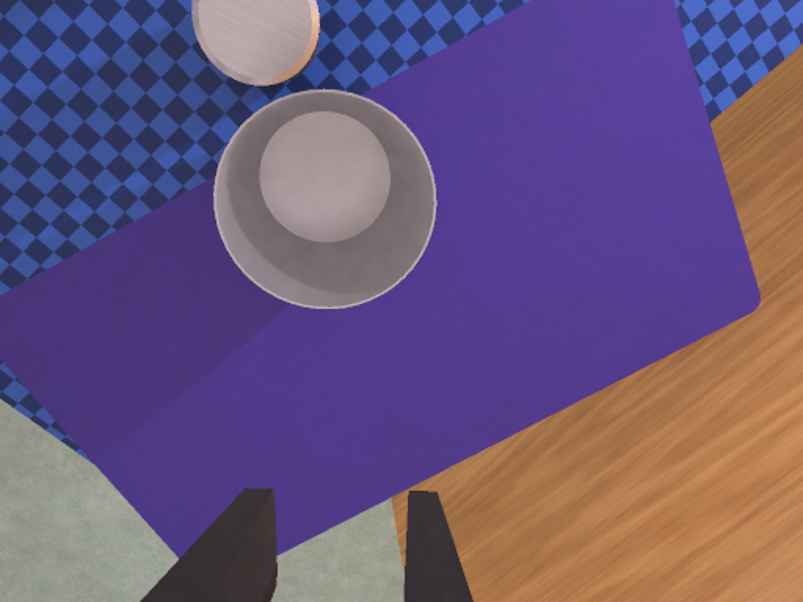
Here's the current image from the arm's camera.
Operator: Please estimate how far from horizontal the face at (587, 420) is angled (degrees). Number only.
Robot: 90
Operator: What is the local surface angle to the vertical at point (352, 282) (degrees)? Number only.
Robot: 4
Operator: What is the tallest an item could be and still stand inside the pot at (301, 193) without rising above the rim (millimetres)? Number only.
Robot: 102
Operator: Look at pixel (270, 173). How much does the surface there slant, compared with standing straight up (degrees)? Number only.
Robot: 90
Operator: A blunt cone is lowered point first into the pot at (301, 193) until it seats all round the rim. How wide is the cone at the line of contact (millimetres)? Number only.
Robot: 133
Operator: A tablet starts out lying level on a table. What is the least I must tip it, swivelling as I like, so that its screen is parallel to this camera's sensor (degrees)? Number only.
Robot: 22
